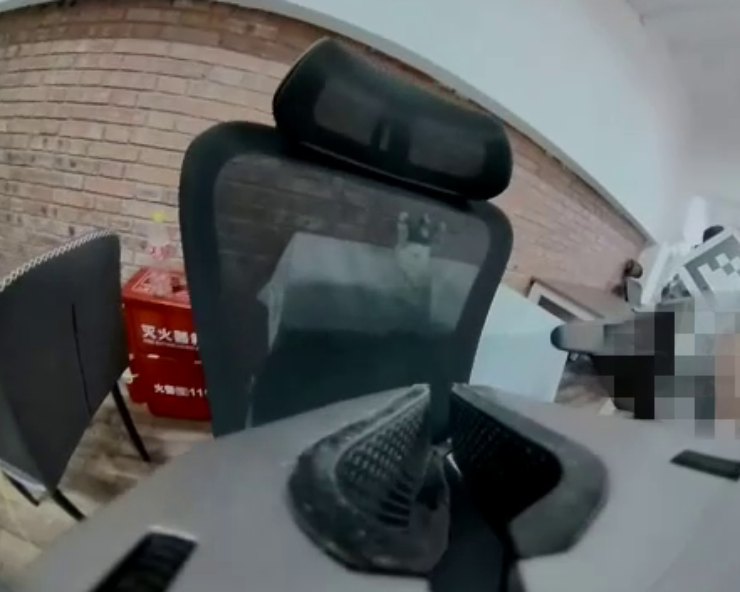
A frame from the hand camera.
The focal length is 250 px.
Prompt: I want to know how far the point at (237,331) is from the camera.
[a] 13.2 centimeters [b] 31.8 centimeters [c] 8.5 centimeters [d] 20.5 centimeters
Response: b

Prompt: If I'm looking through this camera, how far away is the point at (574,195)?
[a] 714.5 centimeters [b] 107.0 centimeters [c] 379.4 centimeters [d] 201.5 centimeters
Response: b

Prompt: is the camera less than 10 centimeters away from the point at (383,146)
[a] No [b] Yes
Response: a

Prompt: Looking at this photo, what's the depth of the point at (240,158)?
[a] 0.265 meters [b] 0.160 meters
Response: a

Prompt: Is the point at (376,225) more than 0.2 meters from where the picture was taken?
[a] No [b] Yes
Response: b

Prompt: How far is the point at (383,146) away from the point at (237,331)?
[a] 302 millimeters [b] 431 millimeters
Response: a

